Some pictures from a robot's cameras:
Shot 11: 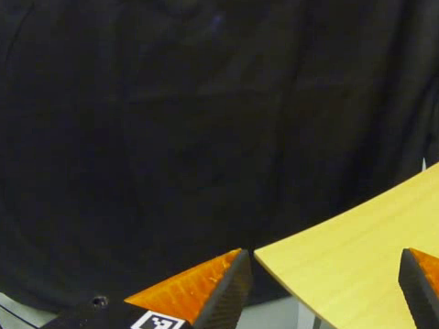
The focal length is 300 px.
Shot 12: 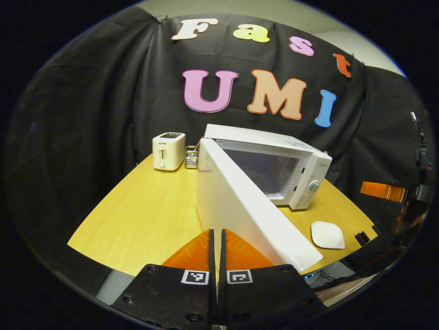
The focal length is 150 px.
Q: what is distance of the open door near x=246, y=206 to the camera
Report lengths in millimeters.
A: Depth: 143 mm.
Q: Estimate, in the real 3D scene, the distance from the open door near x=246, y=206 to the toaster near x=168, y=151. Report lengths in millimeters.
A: Looks like 527 mm.
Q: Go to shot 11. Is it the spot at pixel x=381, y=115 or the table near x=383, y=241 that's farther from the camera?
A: Farther: the spot at pixel x=381, y=115
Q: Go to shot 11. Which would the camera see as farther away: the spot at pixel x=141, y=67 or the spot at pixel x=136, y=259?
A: Probably the spot at pixel x=136, y=259.
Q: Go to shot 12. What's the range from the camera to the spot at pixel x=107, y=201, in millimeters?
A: It's roughly 350 mm from the lens.
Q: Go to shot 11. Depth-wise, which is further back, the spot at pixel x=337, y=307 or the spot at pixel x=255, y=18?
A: I'd go with the spot at pixel x=255, y=18.
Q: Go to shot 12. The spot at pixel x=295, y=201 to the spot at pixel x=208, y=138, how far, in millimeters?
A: ~376 mm
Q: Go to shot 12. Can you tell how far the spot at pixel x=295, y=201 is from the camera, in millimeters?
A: 449 mm.
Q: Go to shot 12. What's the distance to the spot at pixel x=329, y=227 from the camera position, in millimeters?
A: Maybe 352 mm.
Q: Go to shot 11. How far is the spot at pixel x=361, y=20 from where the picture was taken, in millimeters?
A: The spot at pixel x=361, y=20 sits about 512 mm away.
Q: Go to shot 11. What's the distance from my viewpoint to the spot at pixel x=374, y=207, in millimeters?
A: Close to 473 mm.
